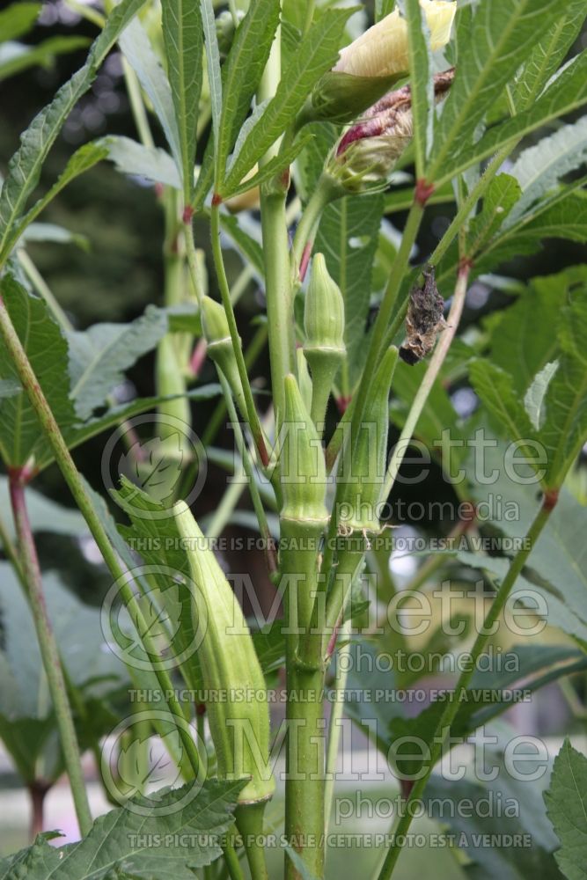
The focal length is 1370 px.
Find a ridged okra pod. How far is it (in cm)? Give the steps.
Position in the image: (229, 671)
Endpoints: (181, 502), (258, 803)
Apparent size = sqrt((258 - 181)**2 + (803 - 502)**2) = 311 px
True size ~ 10.0 cm
Distance = focal length * true size / apparent size = 1370 * 10.0 / 311 = 44.1 cm
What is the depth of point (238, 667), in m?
0.441
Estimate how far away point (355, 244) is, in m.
0.549
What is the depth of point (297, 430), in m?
0.431
